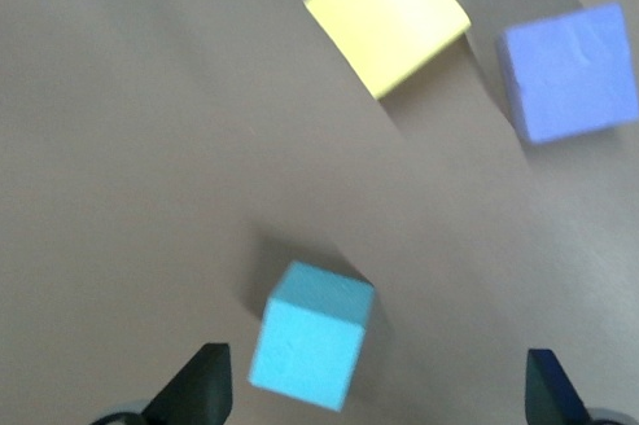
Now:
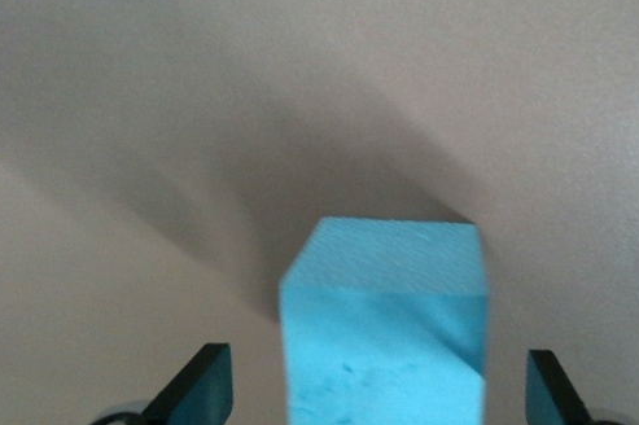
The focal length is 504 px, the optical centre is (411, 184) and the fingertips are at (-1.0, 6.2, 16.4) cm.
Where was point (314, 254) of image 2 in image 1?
[287, 284]
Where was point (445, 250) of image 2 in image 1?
[353, 298]
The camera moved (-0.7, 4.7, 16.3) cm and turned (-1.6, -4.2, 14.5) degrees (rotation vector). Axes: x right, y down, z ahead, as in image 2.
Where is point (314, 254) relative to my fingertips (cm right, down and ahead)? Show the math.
Match in image 1: (287, 284)
Lens distortion: small
Without the rotation = (287, 284) rotated by (1.6, 4.2, -14.5) degrees = (352, 291)
Parallax in x = 352 - 314 = 38 px
Pixels from centre = 352 - 411 = -59 px
Depth = (focal length * move right - pixels from centre * move ahead) / parallax = (504 * (-0.7) - (-59) * 16.3) / 38 = (-352.8 - (-961.7)) / 38 = 608.9 / 38 = 16.0 cm
Right of the camera = (x - centre x) * depth / focal length = (314 - 411) * 16.0 / 504 = -3.1 cm
Down from the camera = (y - centre y) * depth / focal length = (254 - 184) * 16.0 / 504 = 2.2 cm
Offset = (right, down, depth) - fingertips = (-3.1, 2.2, 16.0) - (-1.0, 6.2, 16.4) = (-2.1, -4.0, -0.4) cm
Would the fingertips close on that exact spot? no
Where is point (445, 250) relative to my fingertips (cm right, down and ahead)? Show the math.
Match in image 1: (353, 298)
Lens distortion: small
Without the rotation = (353, 298) rotated by (1.6, 4.2, -14.5) degrees = (418, 289)
Parallax in y = 289 - 250 = 39 px
Pixels from centre = 289 - 184 = 105 px
Depth = (focal length * move down - pixels from centre * move ahead) / parallax = (504 * 4.7 - 105 * 16.3) / 39 = (2368.8 - 1711.5) / 39 = 657.3 / 39 = 16.9 cm
Right of the camera = (x - centre x) * depth / focal length = (445 - 411) * 16.9 / 504 = 1.1 cm
Down from the camera = (y - centre y) * depth / focal length = (250 - 184) * 16.9 / 504 = 2.2 cm
Offset = (right, down, depth) - fingertips = (1.1, 2.2, 16.9) - (-1.0, 6.2, 16.4) = (2.1, -4.0, 0.5) cm
Would the fingertips close on that exact spot? no
